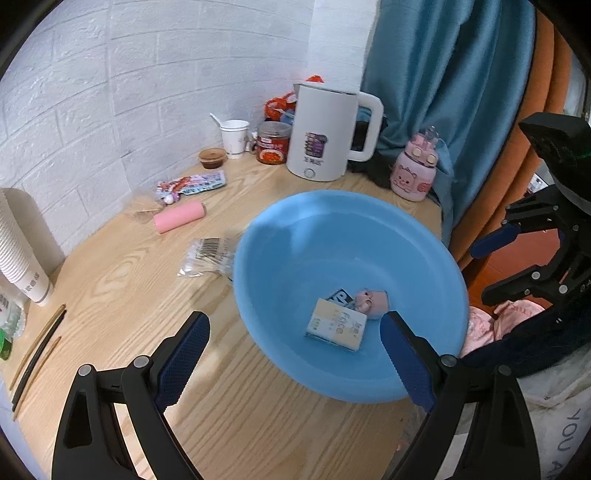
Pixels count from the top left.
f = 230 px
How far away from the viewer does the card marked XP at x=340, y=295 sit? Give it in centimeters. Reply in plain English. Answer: The card marked XP at x=340, y=295 is at a depth of 28.8cm.
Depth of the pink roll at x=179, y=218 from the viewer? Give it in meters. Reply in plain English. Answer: From where the picture was taken, the pink roll at x=179, y=218 is about 0.343m away.
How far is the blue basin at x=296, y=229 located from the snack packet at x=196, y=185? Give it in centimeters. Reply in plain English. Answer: Measured in 3D, the distance from the blue basin at x=296, y=229 to the snack packet at x=196, y=185 is 27.4cm.
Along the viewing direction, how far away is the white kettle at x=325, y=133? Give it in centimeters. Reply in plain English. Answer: The camera sees the white kettle at x=325, y=133 at a depth of 42.1cm.
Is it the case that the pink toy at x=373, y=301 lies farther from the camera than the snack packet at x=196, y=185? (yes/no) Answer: No.
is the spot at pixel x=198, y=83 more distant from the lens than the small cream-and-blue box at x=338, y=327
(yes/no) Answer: Yes.
